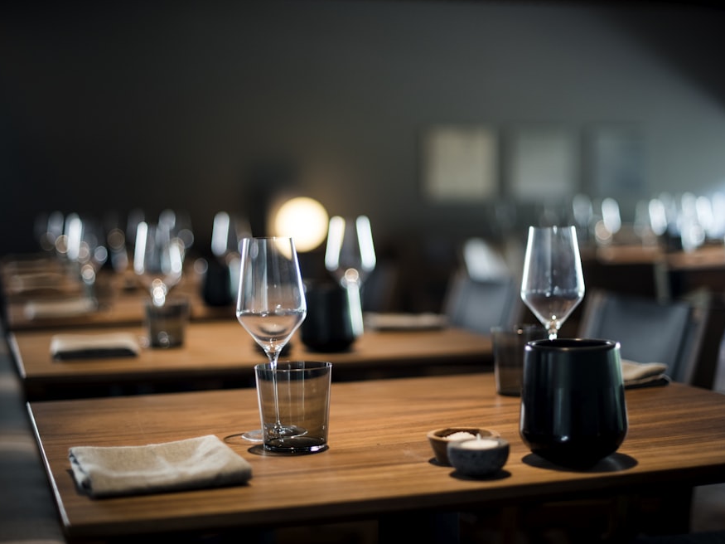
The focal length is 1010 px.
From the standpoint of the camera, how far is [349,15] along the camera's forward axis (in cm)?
947

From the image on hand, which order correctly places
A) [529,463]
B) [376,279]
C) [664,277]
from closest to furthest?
[529,463] → [376,279] → [664,277]

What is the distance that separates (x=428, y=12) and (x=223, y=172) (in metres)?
2.64

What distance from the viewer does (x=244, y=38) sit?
29.9ft

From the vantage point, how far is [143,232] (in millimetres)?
2681

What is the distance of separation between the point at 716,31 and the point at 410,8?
12.1 feet

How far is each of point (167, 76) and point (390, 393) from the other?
7614 mm

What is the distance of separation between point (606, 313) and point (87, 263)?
1977 mm

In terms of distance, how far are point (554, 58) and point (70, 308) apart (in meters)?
7.96

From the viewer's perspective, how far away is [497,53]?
10.0m

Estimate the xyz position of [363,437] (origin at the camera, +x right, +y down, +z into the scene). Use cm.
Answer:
(0, 22, 132)

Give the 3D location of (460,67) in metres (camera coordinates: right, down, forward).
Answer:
(0.96, -2.01, 9.91)

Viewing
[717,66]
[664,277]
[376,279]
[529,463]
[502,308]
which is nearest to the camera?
[529,463]

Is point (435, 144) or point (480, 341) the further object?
point (435, 144)

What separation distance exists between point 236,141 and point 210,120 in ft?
0.95

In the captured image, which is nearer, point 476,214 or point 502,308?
point 502,308

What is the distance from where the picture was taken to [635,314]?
2.20 meters

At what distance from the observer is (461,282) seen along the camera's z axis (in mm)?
3368

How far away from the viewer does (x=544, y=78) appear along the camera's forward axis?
1021 centimetres

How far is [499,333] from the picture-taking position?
1.66 metres

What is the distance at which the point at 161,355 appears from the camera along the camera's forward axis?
223 centimetres

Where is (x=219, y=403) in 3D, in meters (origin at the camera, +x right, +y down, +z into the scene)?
(-0.23, 0.21, 1.62)
